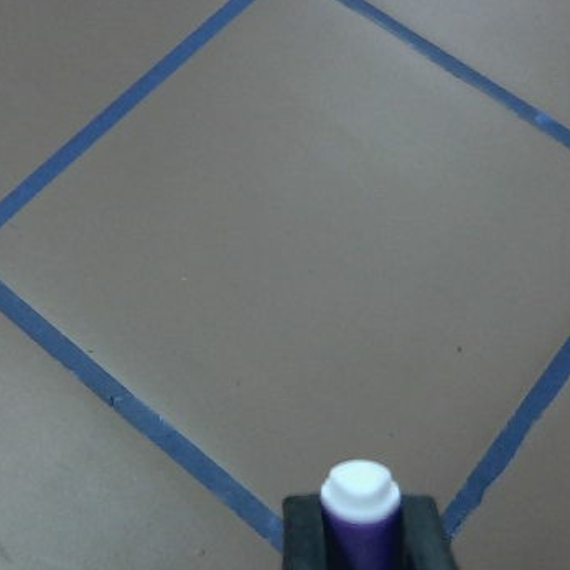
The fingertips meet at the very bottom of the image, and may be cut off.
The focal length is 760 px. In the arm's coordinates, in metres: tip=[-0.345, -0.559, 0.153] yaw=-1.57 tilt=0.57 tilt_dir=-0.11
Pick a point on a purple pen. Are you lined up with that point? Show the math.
Purple pen: at (358, 493)
Spot straight below the gripper: (358, 543)
Offset right in the image ≈ -0.002 m
Offset up in the image ≈ 0.007 m
Image right, in the arm's axes = (cos(yaw), sin(yaw)) = (cos(-1.57), sin(-1.57)) = (0.001, -1.000)
Image up, in the arm's axes = (-sin(yaw), cos(yaw)) = (1.000, 0.001)
Move = offset right × image right + offset up × image up = -0.002 × (0.001, -1.000) + 0.007 × (1.000, 0.001) = (0.007, 0.002) m
Goal = tip + move = (-0.345, -0.559) + (0.007, 0.002) = (-0.338, -0.557) m
Length of the move = √(0.007² + 0.002²) = 0.007 m
Lined up (within 0.02 m)? 0.007 < 0.02, so yes
